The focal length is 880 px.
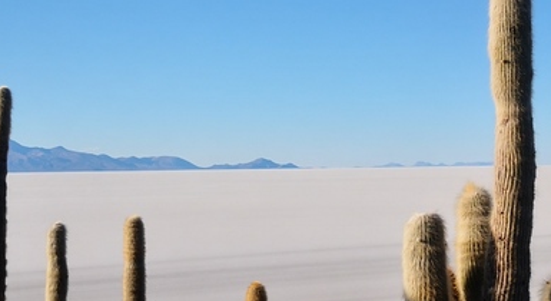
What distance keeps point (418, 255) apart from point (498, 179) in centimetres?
82

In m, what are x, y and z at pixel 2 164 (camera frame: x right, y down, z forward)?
(-2.46, 0.12, 8.01)

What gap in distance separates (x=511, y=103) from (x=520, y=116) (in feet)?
0.31

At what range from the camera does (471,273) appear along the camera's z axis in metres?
6.88

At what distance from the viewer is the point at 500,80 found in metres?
5.38

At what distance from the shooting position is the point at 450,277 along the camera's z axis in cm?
690

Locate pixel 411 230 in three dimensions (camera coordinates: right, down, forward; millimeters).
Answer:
(914, 532, 5943)

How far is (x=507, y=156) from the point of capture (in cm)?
528

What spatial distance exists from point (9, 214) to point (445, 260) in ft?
107

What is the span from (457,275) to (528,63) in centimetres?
230

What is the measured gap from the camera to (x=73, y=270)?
20.5m

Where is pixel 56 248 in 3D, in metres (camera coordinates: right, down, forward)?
(-2.28, 1.02, 9.35)

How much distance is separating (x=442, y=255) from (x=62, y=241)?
4.89m

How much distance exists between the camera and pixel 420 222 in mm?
5938

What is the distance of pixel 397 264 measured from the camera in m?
21.3

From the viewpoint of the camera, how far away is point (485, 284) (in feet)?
18.0

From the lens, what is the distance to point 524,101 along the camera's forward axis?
534 centimetres

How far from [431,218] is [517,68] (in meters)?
1.24
